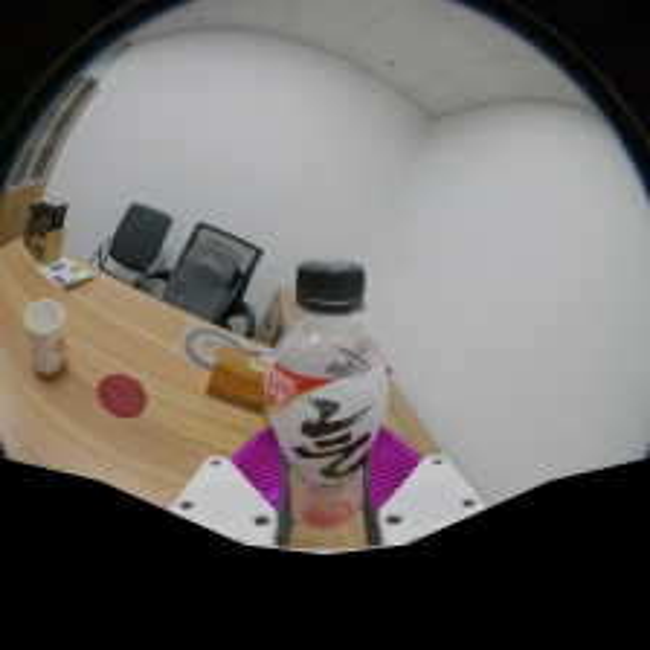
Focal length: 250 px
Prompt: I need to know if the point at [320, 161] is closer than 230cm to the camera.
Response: yes

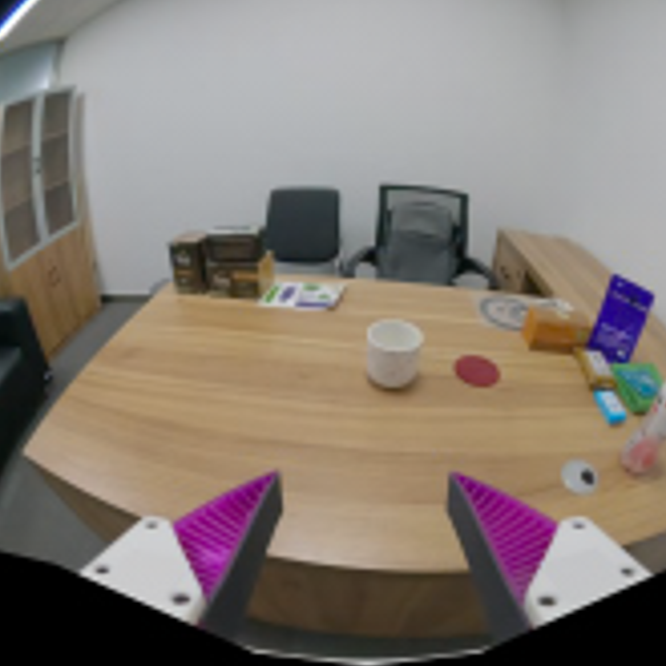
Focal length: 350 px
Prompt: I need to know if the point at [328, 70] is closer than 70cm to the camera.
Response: no

